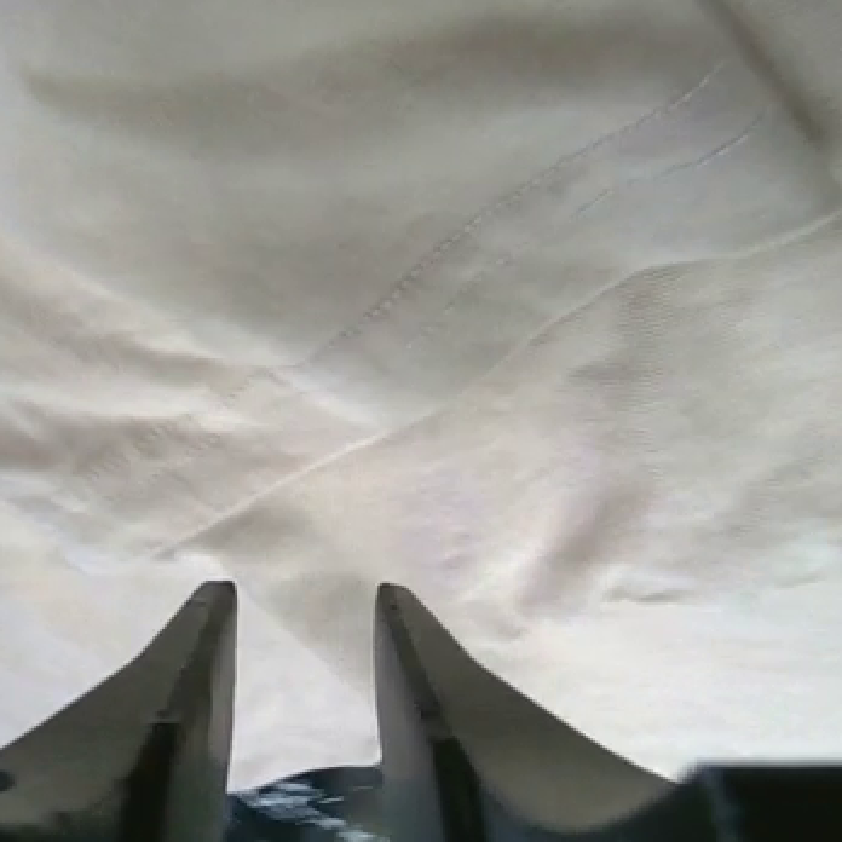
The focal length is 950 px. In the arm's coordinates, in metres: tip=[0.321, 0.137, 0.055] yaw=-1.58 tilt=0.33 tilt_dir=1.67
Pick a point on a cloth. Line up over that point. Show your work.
Cloth: at (581, 269)
Where the gripper would land: (381, 412)
Gap right in the image ≈ 0.028 m
Gap up in the image ≈ 0.041 m
Image right, in the arm's axes = (cos(yaw), sin(yaw)) = (cos(-1.58), sin(-1.58)) = (-0.009, -1.000)
Image up, in the arm's axes = (-sin(yaw), cos(yaw)) = (1.000, -0.009)
Move = gap right × image right + gap up × image up = 0.028 × (-0.009, -1.000) + 0.041 × (1.000, -0.009) = (0.041, -0.028) m
New position = tip + move = (0.321, 0.137) + (0.041, -0.028) = (0.362, 0.109) m
Length of the move = √(0.041² + (-0.028)²) = 0.050 m
Lined up to begin with (within 0.02 m)? 0.050 ≥ 0.02, so no
